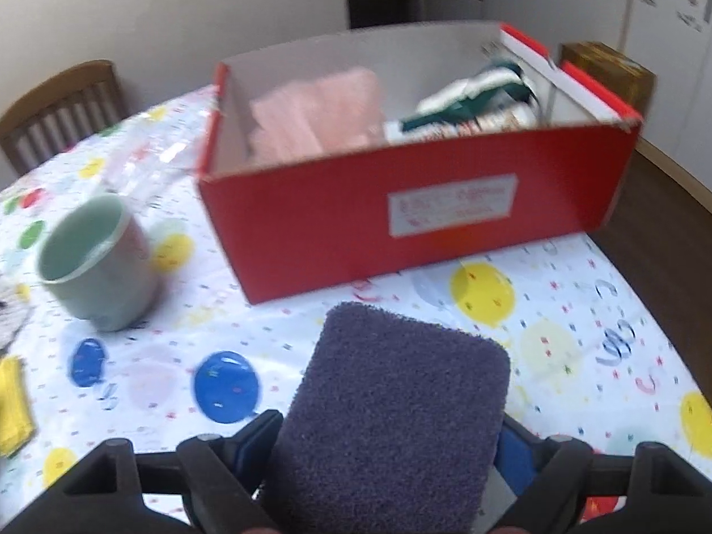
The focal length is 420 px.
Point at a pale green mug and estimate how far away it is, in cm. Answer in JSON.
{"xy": [95, 266], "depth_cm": 21.6}
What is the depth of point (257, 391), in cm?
24.1
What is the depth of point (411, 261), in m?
0.28
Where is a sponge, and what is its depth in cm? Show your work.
Location: (388, 437)
Endpoints: (290, 406), (491, 462)
Size in the image = √((491 - 290)² + (462 - 406)²) = 209 px
Real size ≈ 6.1 cm
Distance from the camera = focal length × real size / size in the image = 420 × 6.1 / 209 = 12.3 cm
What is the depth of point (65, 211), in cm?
37.3
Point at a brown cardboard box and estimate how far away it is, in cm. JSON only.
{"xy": [609, 66], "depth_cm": 126.3}
